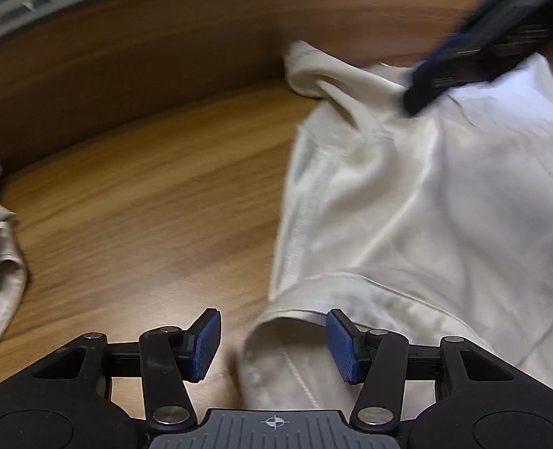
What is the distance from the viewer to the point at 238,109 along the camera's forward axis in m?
0.345

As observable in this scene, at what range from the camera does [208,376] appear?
0.603 feet

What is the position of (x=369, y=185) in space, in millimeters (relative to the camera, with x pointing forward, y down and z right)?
(265, -31, 73)

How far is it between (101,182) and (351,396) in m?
0.262

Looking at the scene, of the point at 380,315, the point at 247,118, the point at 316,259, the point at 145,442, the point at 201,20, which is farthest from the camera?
the point at 247,118

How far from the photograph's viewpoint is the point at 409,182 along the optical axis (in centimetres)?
26.6

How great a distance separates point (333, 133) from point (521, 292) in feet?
0.689

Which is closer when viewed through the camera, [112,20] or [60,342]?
[60,342]

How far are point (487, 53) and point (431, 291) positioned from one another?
5.69 inches

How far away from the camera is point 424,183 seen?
262 mm

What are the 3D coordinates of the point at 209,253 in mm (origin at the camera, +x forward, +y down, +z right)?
(238, 20, -46)

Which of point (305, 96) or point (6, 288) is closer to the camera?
point (6, 288)

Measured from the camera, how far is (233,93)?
1.187 feet

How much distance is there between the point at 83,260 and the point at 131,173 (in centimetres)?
9.4

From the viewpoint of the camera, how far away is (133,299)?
0.700ft

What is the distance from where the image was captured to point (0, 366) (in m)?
0.174

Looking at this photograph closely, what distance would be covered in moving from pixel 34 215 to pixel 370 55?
411mm

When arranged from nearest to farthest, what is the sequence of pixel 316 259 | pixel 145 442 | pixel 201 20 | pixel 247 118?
pixel 145 442
pixel 316 259
pixel 201 20
pixel 247 118

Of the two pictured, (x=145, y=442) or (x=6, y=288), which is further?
(x=6, y=288)

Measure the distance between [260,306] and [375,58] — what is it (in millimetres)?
344

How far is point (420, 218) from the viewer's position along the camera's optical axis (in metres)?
0.239

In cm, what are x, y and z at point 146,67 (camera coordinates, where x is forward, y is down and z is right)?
(28.4, -14.6, -12.0)

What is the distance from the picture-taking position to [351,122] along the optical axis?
31.2 centimetres
